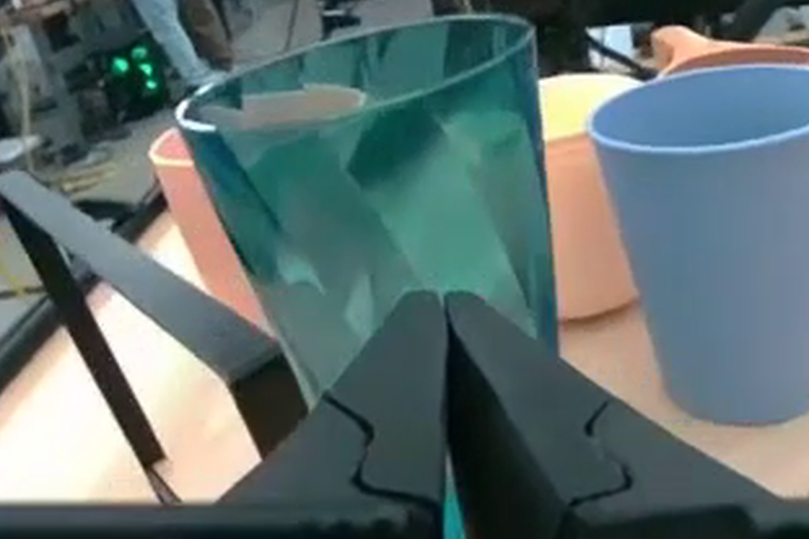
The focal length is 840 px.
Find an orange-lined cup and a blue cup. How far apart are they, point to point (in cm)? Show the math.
Orange-lined cup: pixel (587, 250), depth ≈ 34.7 cm
Blue cup: pixel (750, 250), depth ≈ 24.9 cm
Difference across the image ≈ 2.4 cm
Depth difference = 34.7 − 24.9 = 9.8 cm
Distance = √(difference across the image² + depth difference²) = √(2.4² + 9.8²) = 10.1 cm
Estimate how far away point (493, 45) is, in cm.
22.0
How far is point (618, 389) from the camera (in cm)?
31.8
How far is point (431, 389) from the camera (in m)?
0.077
